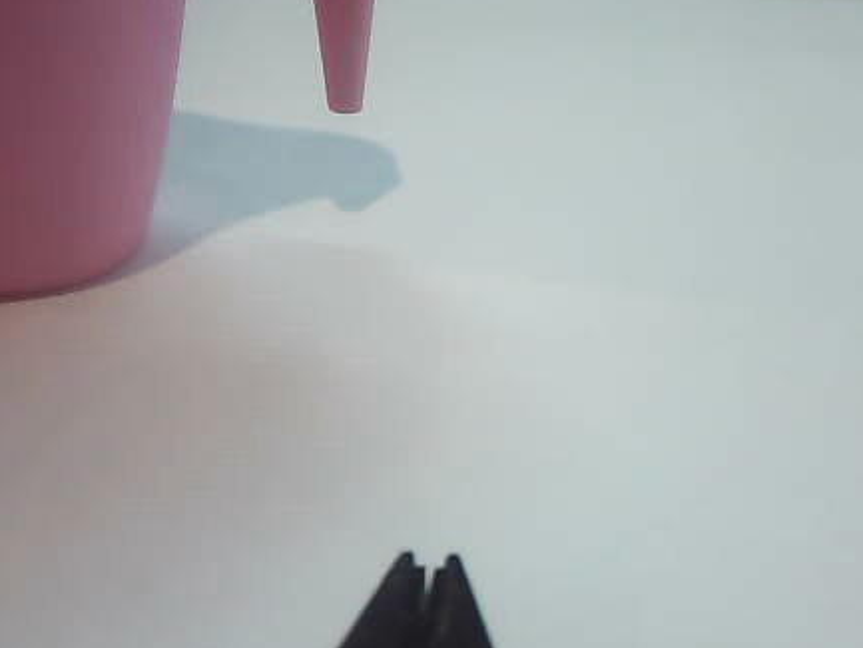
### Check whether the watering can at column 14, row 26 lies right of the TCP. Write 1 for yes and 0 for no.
0

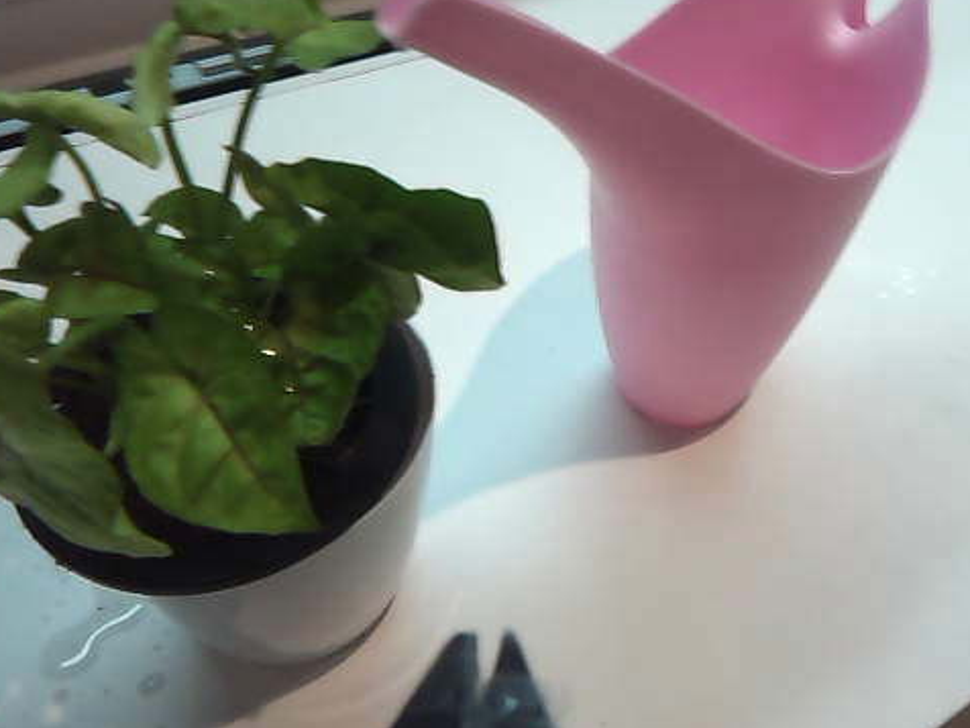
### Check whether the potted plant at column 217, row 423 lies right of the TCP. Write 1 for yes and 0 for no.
0

